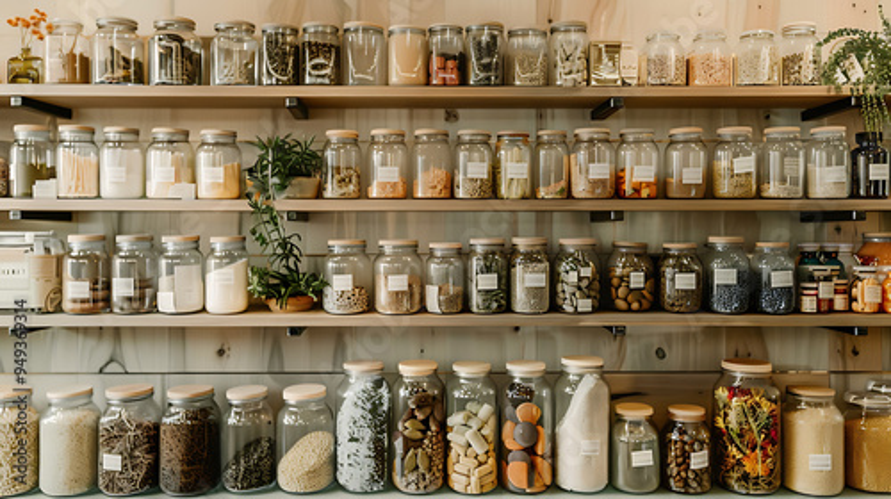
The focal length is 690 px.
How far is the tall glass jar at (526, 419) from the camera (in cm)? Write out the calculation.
Edge pixels: (526, 360), (526, 493)
Physical size ≈ 35.8 cm
Size in the image = 493 - 360 = 133 px
Depth = focal length * physical size / size in the image = 690 * 35.8 / 133 = 185.7 cm
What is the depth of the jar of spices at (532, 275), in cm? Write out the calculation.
Edge pixels: (529, 236), (529, 314)
Physical size ≈ 21.2 cm
Size in the image = 314 - 236 = 78 px
Depth = focal length * physical size / size in the image = 690 * 21.2 / 78 = 187.5 cm
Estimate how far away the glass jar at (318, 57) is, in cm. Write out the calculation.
Edge pixels: (320, 23), (320, 85)
Physical size ≈ 17.1 cm
Size in the image = 85 - 23 = 62 px
Depth = focal length * physical size / size in the image = 690 * 17.1 / 62 = 190.3 cm
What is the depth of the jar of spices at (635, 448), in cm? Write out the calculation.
Edge pixels: (635, 402), (635, 494)
Physical size ≈ 25.0 cm
Size in the image = 494 - 402 = 92 px
Depth = focal length * physical size / size in the image = 690 * 25.0 / 92 = 187.5 cm
